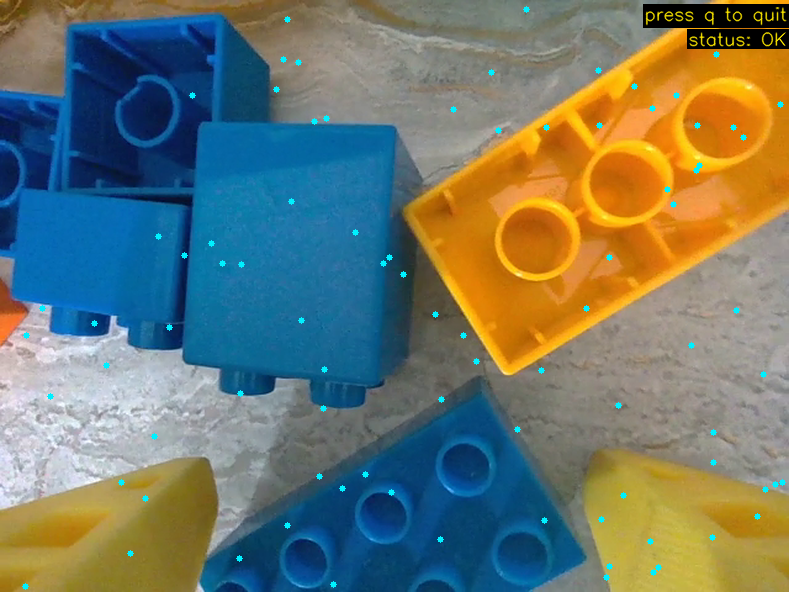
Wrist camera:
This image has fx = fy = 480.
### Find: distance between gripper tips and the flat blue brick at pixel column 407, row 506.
Around 17 millimetres

